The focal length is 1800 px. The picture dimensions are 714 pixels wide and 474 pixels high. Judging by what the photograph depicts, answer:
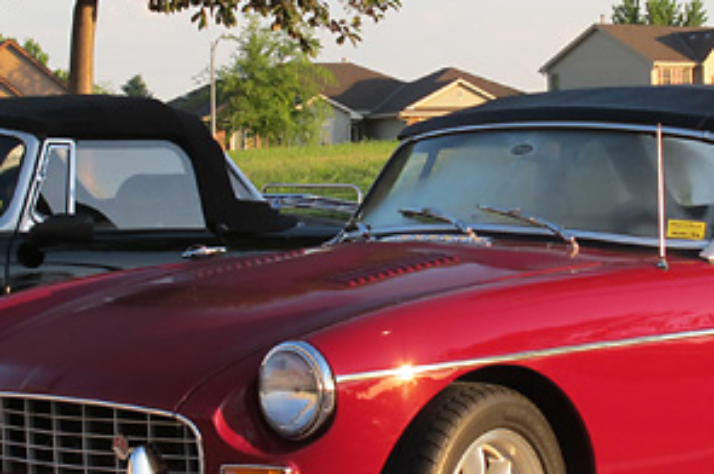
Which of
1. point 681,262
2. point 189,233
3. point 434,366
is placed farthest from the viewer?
point 189,233

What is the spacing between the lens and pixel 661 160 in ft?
19.4

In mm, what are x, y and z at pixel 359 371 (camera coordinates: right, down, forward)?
(7, 345, 4641)

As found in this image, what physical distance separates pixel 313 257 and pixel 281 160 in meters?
63.8

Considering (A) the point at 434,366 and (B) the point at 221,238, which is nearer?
(A) the point at 434,366

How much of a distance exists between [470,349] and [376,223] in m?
1.65

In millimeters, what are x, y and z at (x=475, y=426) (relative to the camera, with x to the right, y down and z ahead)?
(318, 510, 4819)

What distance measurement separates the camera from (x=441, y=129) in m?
6.53

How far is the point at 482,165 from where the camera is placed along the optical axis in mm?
6255

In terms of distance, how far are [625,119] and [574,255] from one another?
0.64 metres

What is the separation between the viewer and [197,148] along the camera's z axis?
8.74 metres

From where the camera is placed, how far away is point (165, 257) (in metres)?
8.15

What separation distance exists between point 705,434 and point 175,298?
5.40ft

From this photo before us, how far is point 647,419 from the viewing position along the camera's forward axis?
5264 millimetres

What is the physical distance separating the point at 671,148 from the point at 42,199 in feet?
10.2

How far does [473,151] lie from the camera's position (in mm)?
6330

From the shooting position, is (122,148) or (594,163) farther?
(122,148)

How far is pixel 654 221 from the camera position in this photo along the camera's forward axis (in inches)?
230

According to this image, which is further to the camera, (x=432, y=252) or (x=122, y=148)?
(x=122, y=148)

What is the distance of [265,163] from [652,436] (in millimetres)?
64513

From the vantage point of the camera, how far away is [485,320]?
4.91 meters

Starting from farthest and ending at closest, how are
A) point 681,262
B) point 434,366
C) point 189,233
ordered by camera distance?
point 189,233, point 681,262, point 434,366

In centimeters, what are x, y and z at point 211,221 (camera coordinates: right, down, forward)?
(-68, -7, 857)
